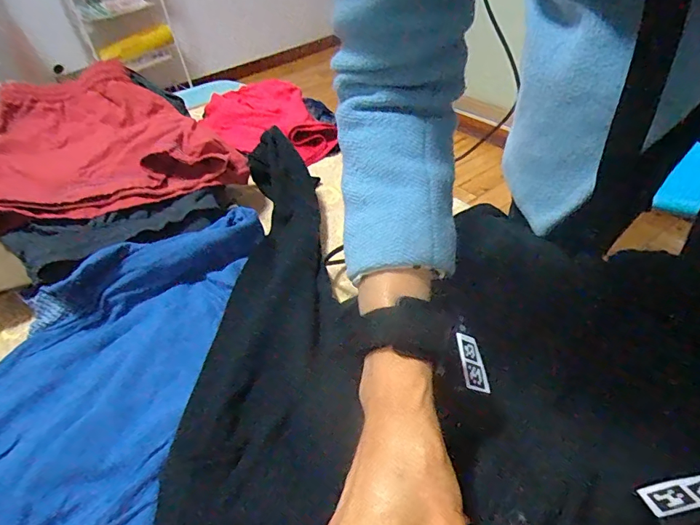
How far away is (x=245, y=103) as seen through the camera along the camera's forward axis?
816mm

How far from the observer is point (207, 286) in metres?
0.45

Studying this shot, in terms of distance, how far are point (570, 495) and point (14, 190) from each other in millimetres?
671

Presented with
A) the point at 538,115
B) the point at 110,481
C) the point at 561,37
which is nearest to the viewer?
the point at 110,481

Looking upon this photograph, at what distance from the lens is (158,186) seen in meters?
0.51

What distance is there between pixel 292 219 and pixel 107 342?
0.24 metres

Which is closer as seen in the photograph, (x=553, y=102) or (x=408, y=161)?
(x=408, y=161)

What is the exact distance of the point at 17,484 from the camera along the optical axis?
296mm

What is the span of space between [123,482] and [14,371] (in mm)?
173

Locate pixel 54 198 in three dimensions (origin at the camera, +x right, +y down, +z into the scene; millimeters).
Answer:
(-333, -72, 474)

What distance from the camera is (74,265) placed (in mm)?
402

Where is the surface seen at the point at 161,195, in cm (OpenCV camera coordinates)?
(-22.2, -7.8, 50.1)

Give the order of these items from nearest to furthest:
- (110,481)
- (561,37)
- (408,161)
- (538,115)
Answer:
(408,161) → (110,481) → (561,37) → (538,115)

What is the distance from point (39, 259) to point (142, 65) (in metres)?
1.82

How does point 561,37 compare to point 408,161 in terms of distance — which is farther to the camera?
point 561,37

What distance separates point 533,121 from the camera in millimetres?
467

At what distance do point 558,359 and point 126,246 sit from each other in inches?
18.29

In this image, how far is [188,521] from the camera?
0.875 feet

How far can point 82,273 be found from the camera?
0.40 metres

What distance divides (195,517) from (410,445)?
159 millimetres

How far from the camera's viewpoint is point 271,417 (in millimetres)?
323

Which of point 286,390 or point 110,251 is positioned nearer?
point 286,390

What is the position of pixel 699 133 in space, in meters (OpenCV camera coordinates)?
(0.328, -0.121, 0.429)
